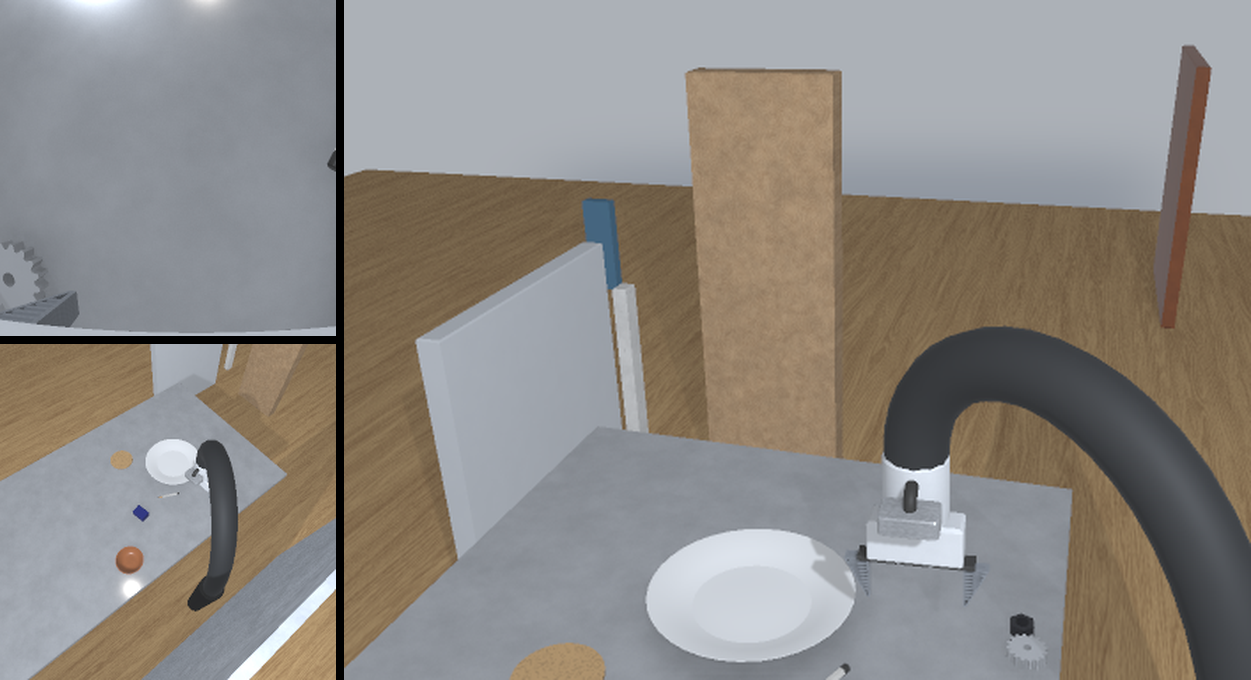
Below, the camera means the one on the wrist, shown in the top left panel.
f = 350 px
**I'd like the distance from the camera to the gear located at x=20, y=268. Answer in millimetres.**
approx. 190 millimetres

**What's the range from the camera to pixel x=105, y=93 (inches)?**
approx. 7.7 inches

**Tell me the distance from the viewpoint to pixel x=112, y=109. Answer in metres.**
approx. 0.196 metres

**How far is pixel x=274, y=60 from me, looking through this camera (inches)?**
approx. 7.2 inches

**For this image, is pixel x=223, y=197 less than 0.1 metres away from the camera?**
no

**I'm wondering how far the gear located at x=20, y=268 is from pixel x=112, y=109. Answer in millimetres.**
approx. 107 millimetres

